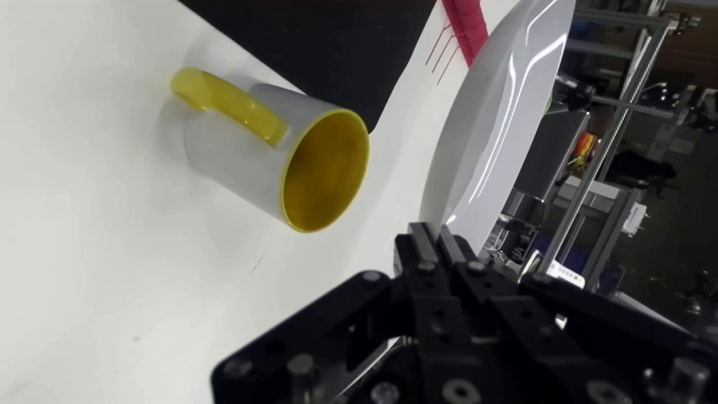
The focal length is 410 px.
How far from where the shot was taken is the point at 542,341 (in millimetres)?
91

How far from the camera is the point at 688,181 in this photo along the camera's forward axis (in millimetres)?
3962

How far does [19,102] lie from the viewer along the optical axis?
0.194m

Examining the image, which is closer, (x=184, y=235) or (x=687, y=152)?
(x=184, y=235)

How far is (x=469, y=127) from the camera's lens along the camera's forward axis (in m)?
0.161

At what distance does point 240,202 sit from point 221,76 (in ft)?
0.338

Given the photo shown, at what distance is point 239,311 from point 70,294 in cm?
15.8

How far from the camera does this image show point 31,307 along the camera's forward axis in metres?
0.236

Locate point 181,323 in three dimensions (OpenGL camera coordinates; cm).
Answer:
(-14.6, -9.8, -33.4)

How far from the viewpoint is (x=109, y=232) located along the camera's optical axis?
255 mm

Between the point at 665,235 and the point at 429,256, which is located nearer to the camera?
the point at 429,256

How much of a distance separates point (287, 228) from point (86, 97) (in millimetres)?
212

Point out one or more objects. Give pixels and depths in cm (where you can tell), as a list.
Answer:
- white mug (239, 151): 23.9 cm
- white plate (493, 129)
- worktop (101, 247): 25.5 cm
- black mat (336, 39): 35.1 cm

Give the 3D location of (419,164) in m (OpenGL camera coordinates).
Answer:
(0.085, 0.056, -0.591)

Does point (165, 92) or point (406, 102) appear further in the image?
point (406, 102)

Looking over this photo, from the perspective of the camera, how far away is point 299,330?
0.097 m

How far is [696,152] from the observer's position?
12.923ft

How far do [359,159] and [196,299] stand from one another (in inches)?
7.14
